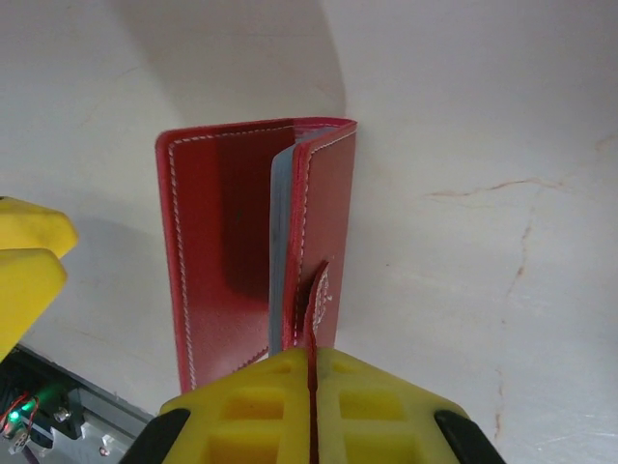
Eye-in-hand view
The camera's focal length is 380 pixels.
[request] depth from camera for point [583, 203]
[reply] 0.128 m.
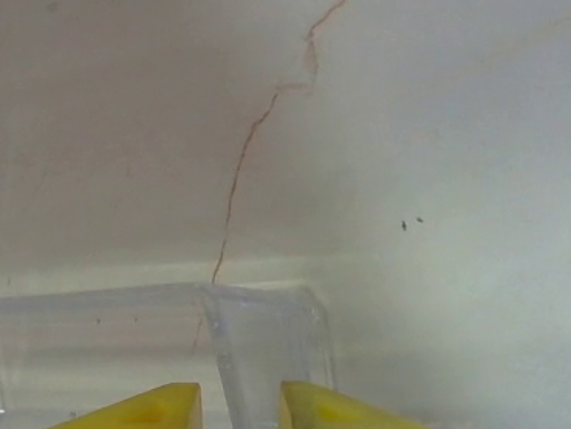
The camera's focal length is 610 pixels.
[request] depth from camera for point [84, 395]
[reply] 0.173 m.
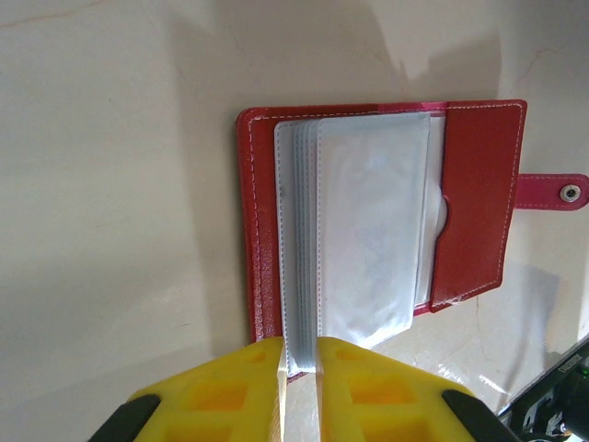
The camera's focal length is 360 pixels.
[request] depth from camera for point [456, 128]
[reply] 0.159 m.
